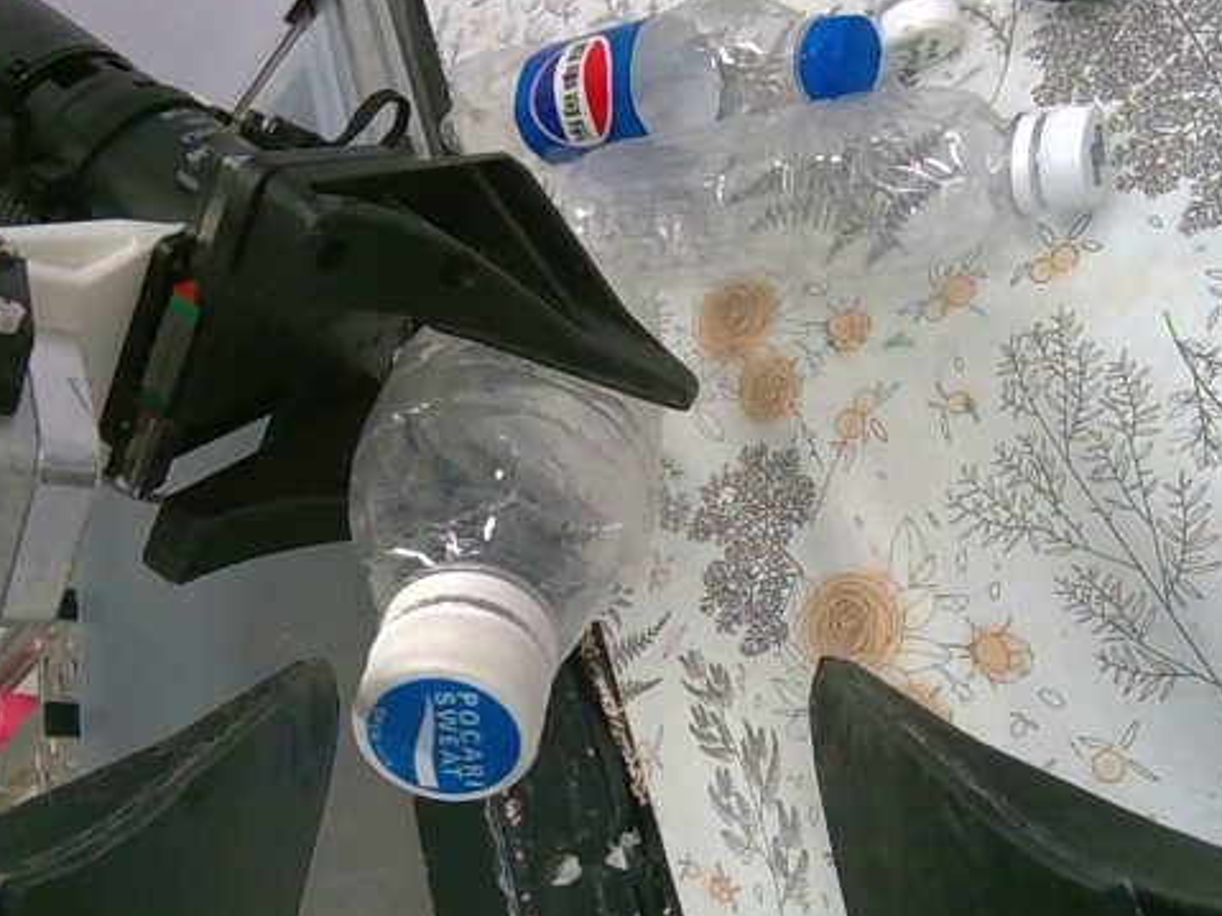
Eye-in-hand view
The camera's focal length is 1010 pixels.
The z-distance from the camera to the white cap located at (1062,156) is 299 mm.
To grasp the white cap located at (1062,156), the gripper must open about 30 mm.
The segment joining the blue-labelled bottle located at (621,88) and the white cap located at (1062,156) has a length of 195 mm.
